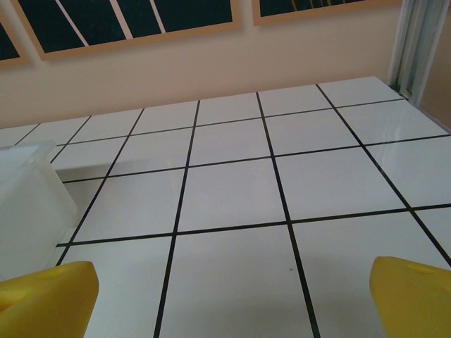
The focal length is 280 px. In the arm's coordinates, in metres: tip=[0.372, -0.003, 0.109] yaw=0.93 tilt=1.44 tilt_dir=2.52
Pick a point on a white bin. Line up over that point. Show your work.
White bin: at (38, 209)
Going straight down, the gripper lands: below the picture
Gap right in the picture ≈ -0.166 m
Gap up in the picture ≈ 0.113 m
Picture right, in the arm's axes = (cos(yaw), sin(yaw)) = (cos(0.93), sin(0.93)) = (0.598, 0.802)
Picture up, in the arm's axes = (-sin(yaw), cos(yaw)) = (-0.802, 0.598)
Move = gap right × picture right + gap up × picture up = -0.166 × (0.598, 0.802) + 0.113 × (-0.802, 0.598) = (-0.190, -0.066) m
New position = tip + move = (0.372, -0.003) + (-0.190, -0.066) = (0.182, -0.069) m
Length of the move = √((-0.190)² + (-0.066)²) = 0.201 m
Lined up to begin with (within 0.02 m)? 0.201 ≥ 0.02, so no
